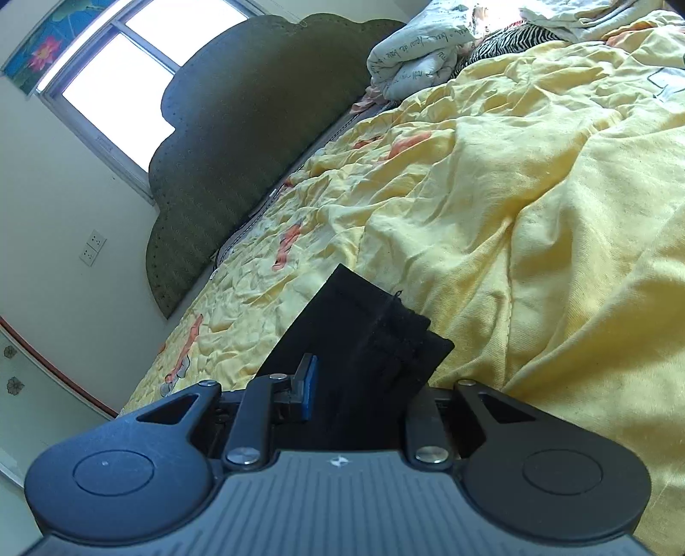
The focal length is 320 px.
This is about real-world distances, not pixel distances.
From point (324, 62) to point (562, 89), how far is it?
61.36 inches

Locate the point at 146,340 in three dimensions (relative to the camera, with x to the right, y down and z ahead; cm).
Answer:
(-98.3, 27.5, 141.5)

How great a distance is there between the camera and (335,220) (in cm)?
27.5

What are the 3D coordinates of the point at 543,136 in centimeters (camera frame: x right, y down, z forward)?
(10.1, -7.4, 12.1)

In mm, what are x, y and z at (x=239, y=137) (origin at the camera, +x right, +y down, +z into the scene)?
(-457, -689, 1320)

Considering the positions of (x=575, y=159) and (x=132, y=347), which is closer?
(x=575, y=159)

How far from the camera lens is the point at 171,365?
20.81 inches

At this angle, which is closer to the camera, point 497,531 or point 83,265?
point 497,531

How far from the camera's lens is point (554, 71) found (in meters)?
0.197

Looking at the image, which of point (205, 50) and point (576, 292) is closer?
point (576, 292)

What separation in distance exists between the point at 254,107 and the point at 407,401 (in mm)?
1561

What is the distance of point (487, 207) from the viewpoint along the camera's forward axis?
13.2 cm

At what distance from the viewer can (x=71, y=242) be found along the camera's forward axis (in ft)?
3.842

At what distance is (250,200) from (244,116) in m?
0.414

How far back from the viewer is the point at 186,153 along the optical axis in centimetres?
125.5

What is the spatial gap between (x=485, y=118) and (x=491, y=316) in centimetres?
15.2

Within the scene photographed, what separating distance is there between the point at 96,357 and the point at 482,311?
6.079 ft

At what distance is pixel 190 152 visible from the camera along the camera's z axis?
49.52 inches

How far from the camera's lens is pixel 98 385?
1355 mm

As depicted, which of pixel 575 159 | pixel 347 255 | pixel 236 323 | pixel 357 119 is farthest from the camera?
pixel 357 119

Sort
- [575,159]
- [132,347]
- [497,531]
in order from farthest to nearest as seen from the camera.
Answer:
[132,347] > [575,159] > [497,531]

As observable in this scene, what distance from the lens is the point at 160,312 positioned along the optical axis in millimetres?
1414

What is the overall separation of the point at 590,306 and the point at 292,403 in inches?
3.57
